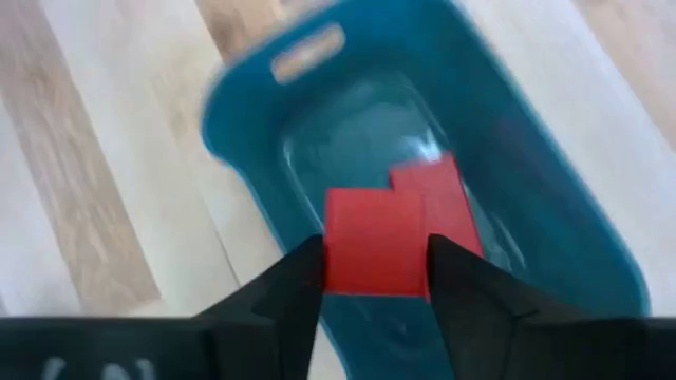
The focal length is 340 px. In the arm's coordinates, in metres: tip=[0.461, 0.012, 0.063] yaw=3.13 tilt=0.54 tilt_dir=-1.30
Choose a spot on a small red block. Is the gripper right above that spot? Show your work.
Small red block: pixel (376, 253)
Going straight down, the gripper lands at: (375, 250)
Error right in the picture ≈ 0.002 m
Error up in the picture ≈ -0.001 m
Picture right, in the arm's axes = (cos(yaw), sin(yaw)) = (cos(3.13), sin(3.13)) = (-1.000, 0.012)
Picture up, in the arm's axes = (-sin(yaw), cos(yaw)) = (-0.012, -1.000)
Move = error right × picture right + error up × picture up = 0.002 × (-1.000, 0.012) + (-0.001) × (-0.012, -1.000) = (-0.002, 0.001) m
New position = tip + move = (0.461, 0.012) + (-0.002, 0.001) = (0.459, 0.013) m
Distance to move = √((-0.002)² + 0.001²) = 0.002 m
Lined up (within 0.02 m)? 0.002 < 0.02, so yes
